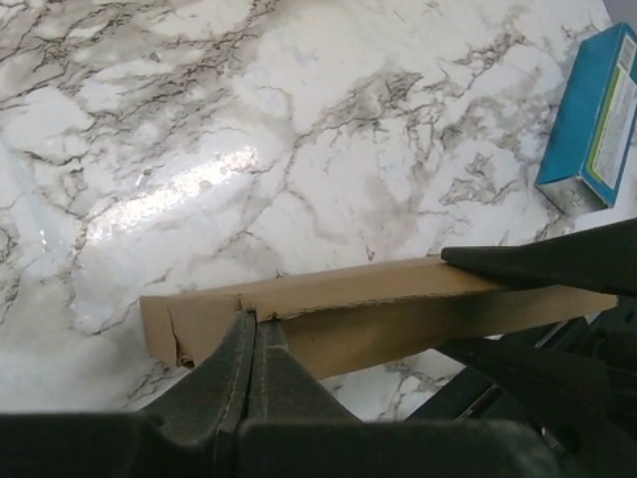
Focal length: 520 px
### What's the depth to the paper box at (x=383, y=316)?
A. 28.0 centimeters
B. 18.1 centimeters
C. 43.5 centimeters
B

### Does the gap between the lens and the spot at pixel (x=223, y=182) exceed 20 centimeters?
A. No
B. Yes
B

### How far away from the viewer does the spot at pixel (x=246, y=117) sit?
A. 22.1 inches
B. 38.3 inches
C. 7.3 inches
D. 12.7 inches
D

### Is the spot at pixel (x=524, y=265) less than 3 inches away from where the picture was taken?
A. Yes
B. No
B

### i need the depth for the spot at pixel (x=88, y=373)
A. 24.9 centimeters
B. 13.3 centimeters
A

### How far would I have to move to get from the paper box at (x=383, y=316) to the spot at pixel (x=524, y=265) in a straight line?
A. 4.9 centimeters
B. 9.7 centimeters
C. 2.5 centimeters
A

